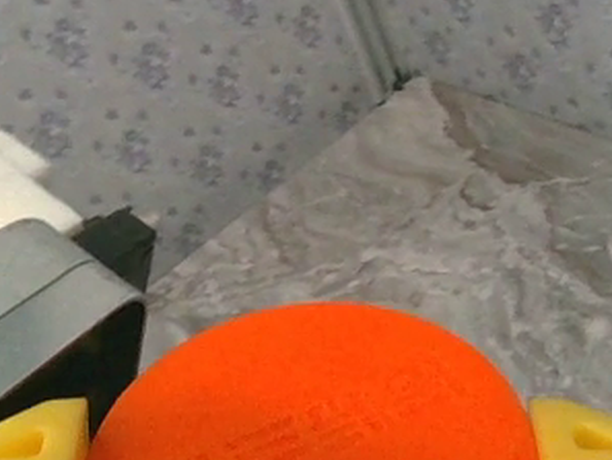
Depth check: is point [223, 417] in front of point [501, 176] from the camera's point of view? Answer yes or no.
yes
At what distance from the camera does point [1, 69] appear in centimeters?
69.6
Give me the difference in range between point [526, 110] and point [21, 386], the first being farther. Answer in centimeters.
67.3
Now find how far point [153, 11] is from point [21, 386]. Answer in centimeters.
70.3
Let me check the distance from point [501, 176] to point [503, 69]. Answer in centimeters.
12.6
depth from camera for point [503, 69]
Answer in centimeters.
77.6
